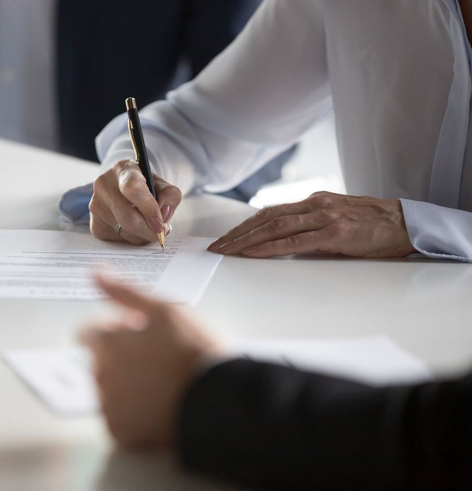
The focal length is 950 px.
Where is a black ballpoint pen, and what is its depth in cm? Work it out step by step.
Pixel: (141, 150)
Endpoints: (129, 97), (163, 249)
Apparent span = sqrt((163 - 129)^2 + (249 - 97)^2) = 156 px
Real span: about 13.0 cm
Distance from the camera = focal length * real span / apparent span = 950 * 13.0 / 156 = 79.2 cm
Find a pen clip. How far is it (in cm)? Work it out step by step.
Pixel: (133, 139)
Endpoints: (128, 119), (137, 160)
Apparent span = sqrt((137 - 128)^2 + (160 - 119)^2) = 42 px
Real span: about 3.5 cm
Distance from the camera = focal length * real span / apparent span = 950 * 3.5 / 42 = 79.2 cm
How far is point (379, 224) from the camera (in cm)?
74.4
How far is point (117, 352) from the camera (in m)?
0.502
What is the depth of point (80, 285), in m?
0.662
